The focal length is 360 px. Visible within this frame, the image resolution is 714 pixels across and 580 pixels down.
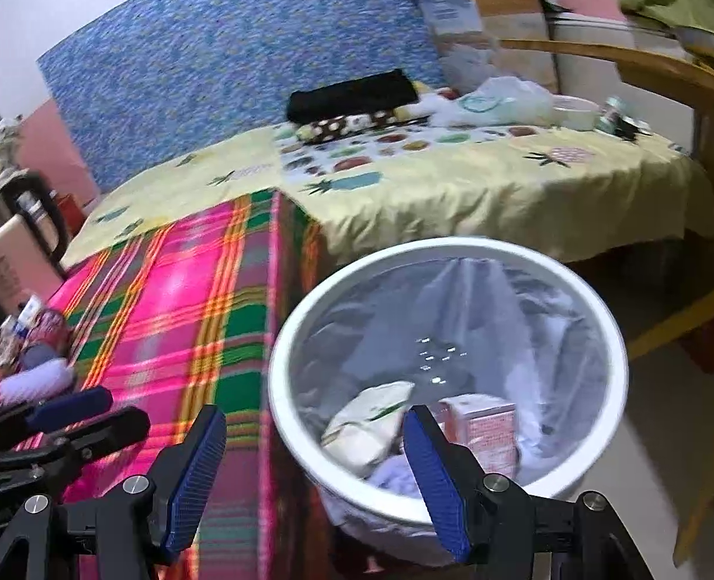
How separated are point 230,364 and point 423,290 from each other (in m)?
0.18

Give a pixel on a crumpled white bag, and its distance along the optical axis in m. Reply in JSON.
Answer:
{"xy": [367, 421], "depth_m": 0.249}

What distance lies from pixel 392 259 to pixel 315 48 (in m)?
1.30

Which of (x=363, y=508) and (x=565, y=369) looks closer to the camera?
(x=363, y=508)

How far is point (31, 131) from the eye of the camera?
0.96 metres

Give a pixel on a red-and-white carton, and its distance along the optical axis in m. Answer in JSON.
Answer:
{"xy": [485, 427], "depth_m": 0.195}

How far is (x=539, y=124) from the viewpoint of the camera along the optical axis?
86.0 cm

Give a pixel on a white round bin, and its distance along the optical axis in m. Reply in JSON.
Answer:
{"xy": [284, 345], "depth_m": 0.246}

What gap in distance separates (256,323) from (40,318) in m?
0.27

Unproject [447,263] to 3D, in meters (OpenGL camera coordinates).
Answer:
(0.082, 0.024, -0.317)

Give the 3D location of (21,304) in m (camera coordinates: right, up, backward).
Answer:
(-0.551, -0.007, -0.406)

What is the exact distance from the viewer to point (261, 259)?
1.198 feet

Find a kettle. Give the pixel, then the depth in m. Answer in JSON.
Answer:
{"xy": [27, 216], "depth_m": 0.400}

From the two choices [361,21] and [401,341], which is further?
[361,21]

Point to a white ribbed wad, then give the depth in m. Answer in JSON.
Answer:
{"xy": [33, 375], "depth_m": 0.239}

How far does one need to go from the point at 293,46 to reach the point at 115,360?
1373mm

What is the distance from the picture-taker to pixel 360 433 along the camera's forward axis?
0.753 feet

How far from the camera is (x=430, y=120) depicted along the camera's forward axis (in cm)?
100.3

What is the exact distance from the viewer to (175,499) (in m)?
0.06

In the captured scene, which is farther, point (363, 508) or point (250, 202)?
point (250, 202)

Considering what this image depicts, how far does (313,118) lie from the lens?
3.460ft

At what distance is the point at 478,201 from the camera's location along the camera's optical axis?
600 millimetres
